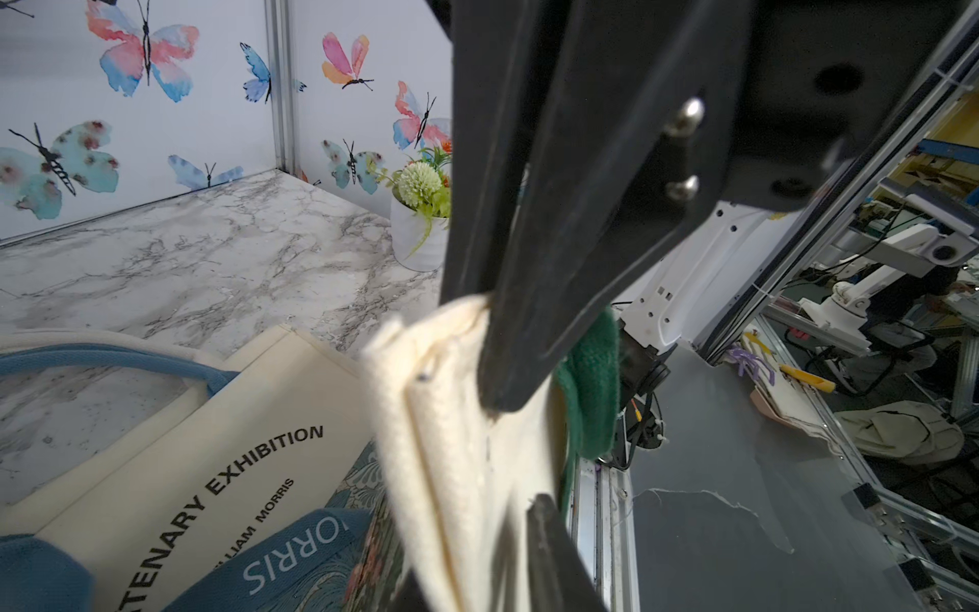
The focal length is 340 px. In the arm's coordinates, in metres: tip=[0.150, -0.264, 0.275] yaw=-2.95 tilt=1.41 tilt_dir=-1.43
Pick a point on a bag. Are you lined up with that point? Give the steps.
Bag: pixel (239, 450)
Spot straight below the gripper: below the image
Offset right in the image ≈ -0.171 m
Offset up in the image ≈ 0.135 m
Image right, in the arm's axes = (cos(yaw), sin(yaw)) = (cos(-2.95), sin(-2.95)) = (-0.982, -0.190)
Image up, in the arm's axes = (-sin(yaw), cos(yaw)) = (0.190, -0.982)
Move = offset right * image right + offset up * image up = -0.171 * (-0.982, -0.190) + 0.135 * (0.190, -0.982) = (0.194, -0.100) m
Goal = tip + move = (0.150, -0.264) + (0.194, -0.100) = (0.344, -0.364) m
Distance to move = sqrt(0.194^2 + (-0.100)^2) = 0.218 m
Lined up (within 0.02 m)? 0.218 >= 0.02, so no
